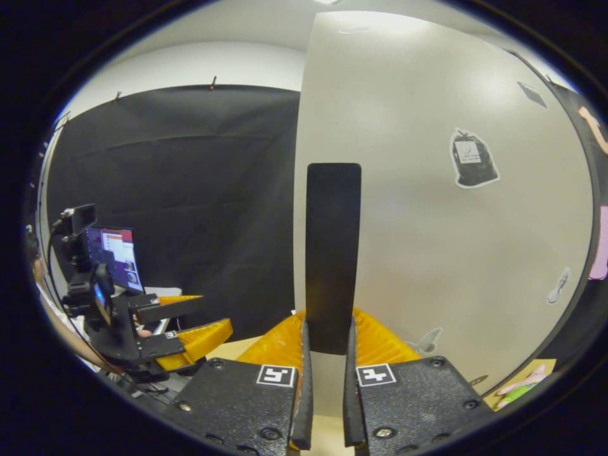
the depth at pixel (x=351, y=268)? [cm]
It's roughly 10.9 cm from the lens.
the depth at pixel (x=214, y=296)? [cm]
It's roughly 80.4 cm from the lens.
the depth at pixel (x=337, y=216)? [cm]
It's roughly 10.8 cm from the lens.
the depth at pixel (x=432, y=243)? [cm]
It's roughly 12.8 cm from the lens.
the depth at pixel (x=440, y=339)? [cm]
It's roughly 11.9 cm from the lens.
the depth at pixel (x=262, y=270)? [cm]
It's roughly 88.1 cm from the lens.
